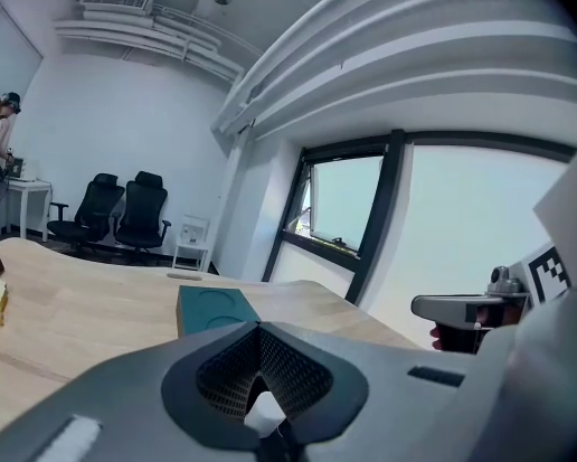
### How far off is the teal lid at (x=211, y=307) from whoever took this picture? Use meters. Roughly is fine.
0.3 m

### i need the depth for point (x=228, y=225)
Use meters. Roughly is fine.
2.2 m

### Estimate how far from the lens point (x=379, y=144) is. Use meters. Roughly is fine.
1.1 m

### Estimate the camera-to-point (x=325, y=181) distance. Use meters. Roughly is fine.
1.7 m

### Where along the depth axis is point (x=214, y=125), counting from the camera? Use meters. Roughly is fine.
2.0 m

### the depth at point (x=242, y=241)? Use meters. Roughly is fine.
1.8 m

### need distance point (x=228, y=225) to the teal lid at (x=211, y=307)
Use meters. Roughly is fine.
2.0 m

